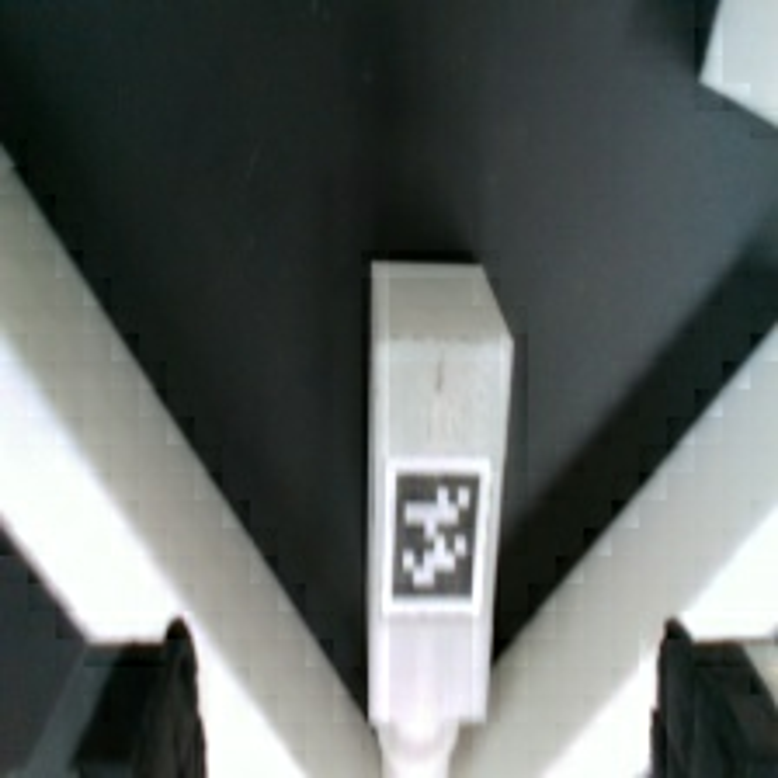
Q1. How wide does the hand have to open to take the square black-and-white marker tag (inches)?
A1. roughly 0.8 inches

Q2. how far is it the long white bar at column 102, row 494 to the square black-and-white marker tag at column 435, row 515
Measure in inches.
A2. roughly 2.9 inches

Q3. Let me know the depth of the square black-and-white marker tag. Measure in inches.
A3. roughly 5.1 inches

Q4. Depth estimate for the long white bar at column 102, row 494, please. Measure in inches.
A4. roughly 4.7 inches

